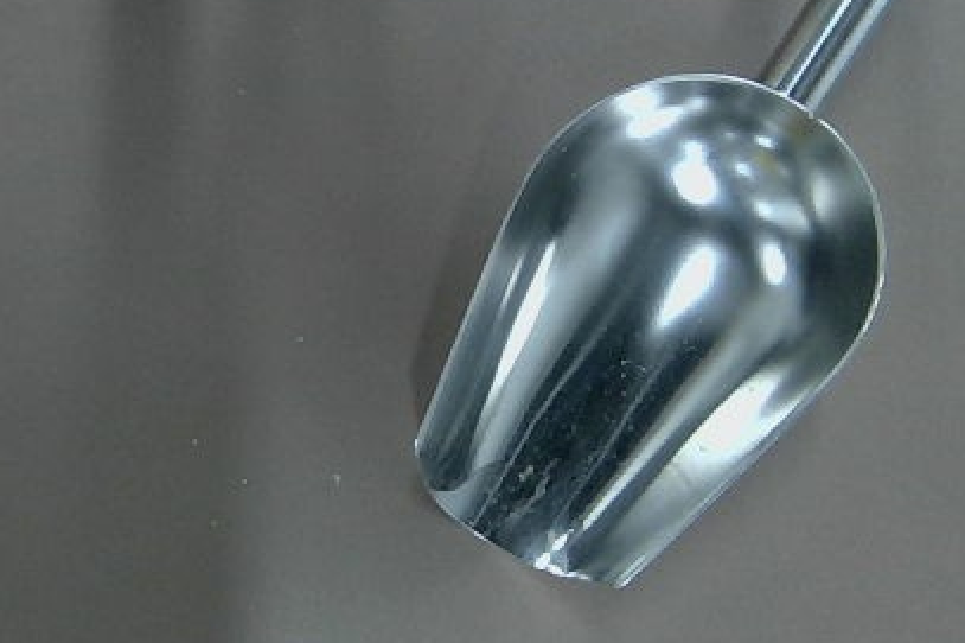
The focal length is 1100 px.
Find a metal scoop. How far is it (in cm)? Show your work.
Pixel: (667, 319)
Edge pixels: (646, 83), (874, 311)
Size in the image = √((874 − 646)² + (311 − 83)²) = 322 px
Real size ≈ 8.4 cm
Distance = focal length × real size ÷ size in the image = 1100 × 8.4 ÷ 322 = 28.7 cm
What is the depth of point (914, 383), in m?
0.325
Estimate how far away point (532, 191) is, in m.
0.295
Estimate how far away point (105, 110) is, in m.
0.336
